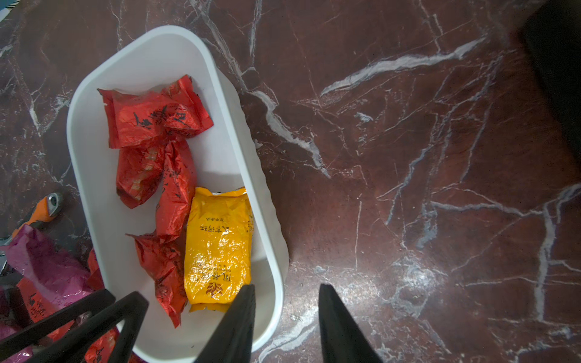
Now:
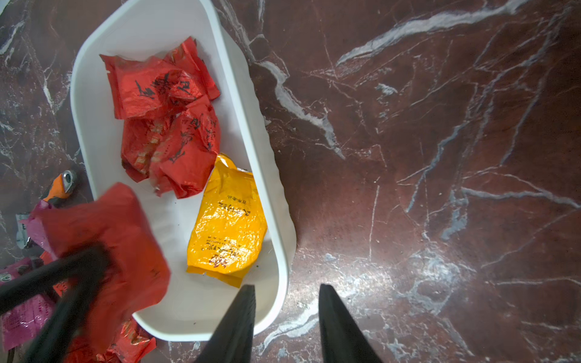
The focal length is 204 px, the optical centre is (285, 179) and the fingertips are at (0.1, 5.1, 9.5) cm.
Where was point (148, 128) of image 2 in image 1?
[142, 156]
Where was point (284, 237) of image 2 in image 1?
[278, 253]
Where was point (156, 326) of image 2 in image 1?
[153, 353]
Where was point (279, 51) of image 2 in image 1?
[269, 83]
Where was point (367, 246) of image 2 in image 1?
[353, 257]
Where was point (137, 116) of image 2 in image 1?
[132, 145]
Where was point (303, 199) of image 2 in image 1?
[294, 216]
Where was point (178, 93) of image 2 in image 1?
[174, 123]
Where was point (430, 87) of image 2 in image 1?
[400, 116]
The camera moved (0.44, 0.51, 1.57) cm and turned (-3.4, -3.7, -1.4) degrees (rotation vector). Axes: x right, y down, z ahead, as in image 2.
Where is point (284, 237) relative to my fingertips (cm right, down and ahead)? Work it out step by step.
Match in image 1: (278, 253)
Lens distortion: small
Corrected for the turn = (278, 253) rotated by (3.4, 3.7, 1.4) degrees = (290, 240)
Disparity in x = 290 - 284 = 6 px, too small to triangulate
Estimated depth: about 13.6 cm
Right of the camera: about -0.1 cm
Down from the camera: about 3.7 cm
From the fingertips = (right, down, depth) - fingertips = (-0.1, 3.7, 13.6) - (0.1, 5.1, 9.5) = (-0.2, -1.4, 4.1) cm
Between the fingers? no
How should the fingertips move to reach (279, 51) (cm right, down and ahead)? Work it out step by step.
Match in image 1: (269, 83)
Lens distortion: small, but non-square pixels can throw off triangulation
Estimated depth: about 18.6 cm
Right of the camera: about -0.5 cm
Down from the camera: about -10.8 cm
From the fingertips = (right, down, depth) - fingertips = (-0.5, -10.8, 18.6) - (0.1, 5.1, 9.5) = (-0.6, -15.9, 9.1) cm
Between the fingers? no
